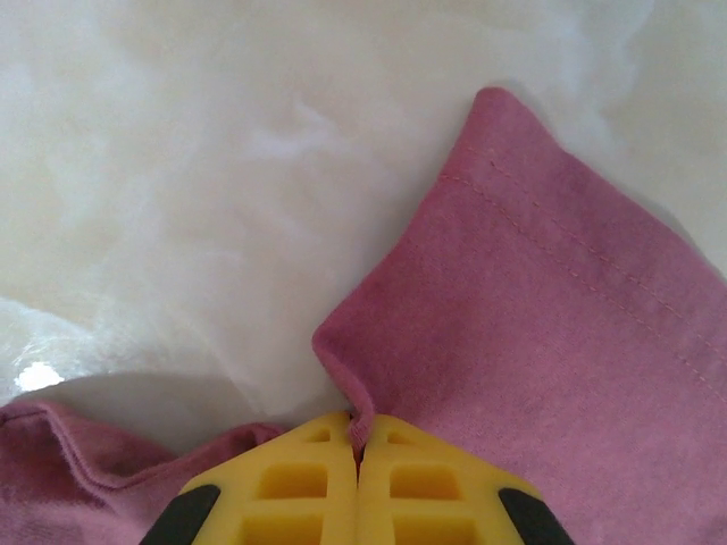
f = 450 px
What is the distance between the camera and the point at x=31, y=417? Approximately 9.3 cm
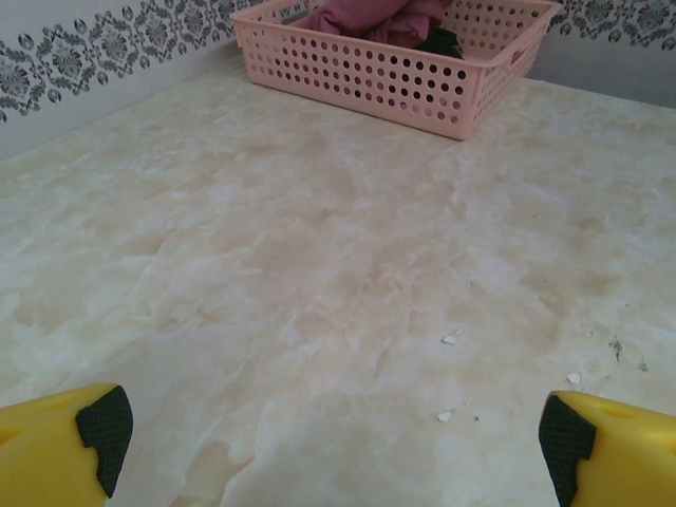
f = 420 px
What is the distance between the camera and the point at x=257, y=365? Approximately 25.4 cm
